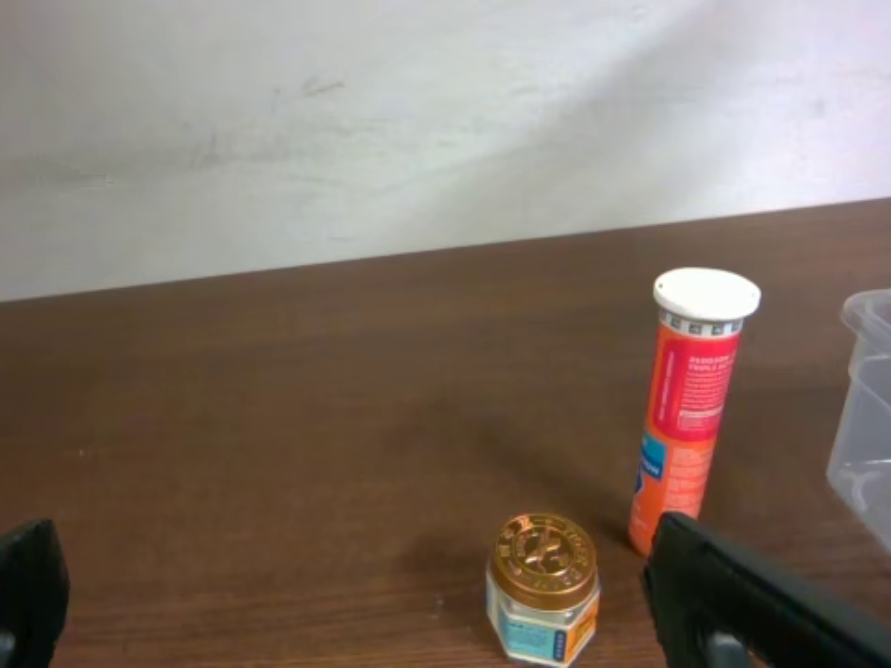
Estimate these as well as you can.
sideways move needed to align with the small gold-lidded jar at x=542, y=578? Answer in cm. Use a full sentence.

The off-center distance of the small gold-lidded jar at x=542, y=578 from the gripper centerline is 6.6 cm to the right.

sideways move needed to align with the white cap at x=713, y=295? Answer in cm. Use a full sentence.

The off-center distance of the white cap at x=713, y=295 from the gripper centerline is 12.9 cm to the right.

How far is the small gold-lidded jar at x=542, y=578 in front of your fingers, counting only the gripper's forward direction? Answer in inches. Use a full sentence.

Looking down the gripper's axis, the fingertips are behind the small gold-lidded jar at x=542, y=578 by 3.4 in.

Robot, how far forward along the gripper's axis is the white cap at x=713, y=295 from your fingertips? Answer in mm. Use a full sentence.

Only counting the approach direction, the white cap at x=713, y=295 is forward of the fingertip plane by 133 mm.

